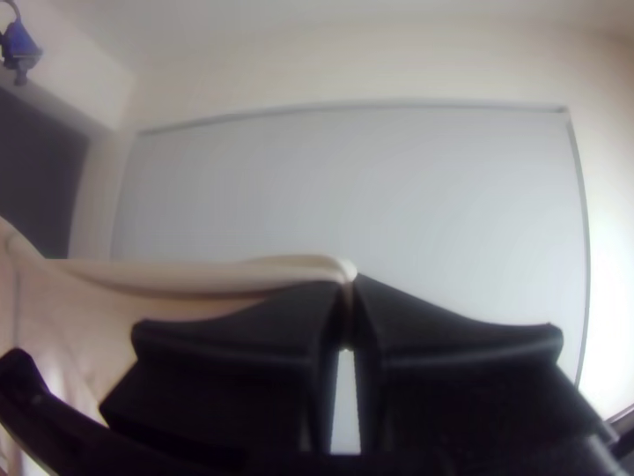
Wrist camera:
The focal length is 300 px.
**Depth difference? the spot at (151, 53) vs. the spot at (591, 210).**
around 0.567 meters

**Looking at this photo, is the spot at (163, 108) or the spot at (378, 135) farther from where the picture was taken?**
the spot at (163, 108)

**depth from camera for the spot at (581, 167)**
around 0.657 meters

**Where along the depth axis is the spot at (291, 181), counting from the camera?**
around 0.941 meters

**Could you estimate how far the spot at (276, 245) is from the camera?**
around 0.927 meters

